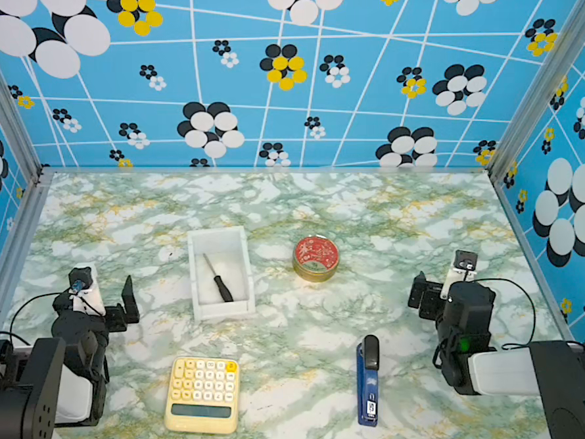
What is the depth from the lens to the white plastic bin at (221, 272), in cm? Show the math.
Actual size: about 12.4 cm
Edges: (193, 275), (249, 269)
Size in the image = sqrt((249 - 193)^2 + (275 - 269)^2) = 56 px
Focal length: about 480 px
Distance from the camera = focal length * actual size / size in the image = 480 * 12.4 / 56 = 106.3 cm
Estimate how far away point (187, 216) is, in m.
1.135
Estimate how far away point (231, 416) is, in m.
0.829
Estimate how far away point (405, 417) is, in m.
0.846
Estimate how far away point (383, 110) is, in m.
1.130
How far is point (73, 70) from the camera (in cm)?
104.9
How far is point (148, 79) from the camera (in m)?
1.076
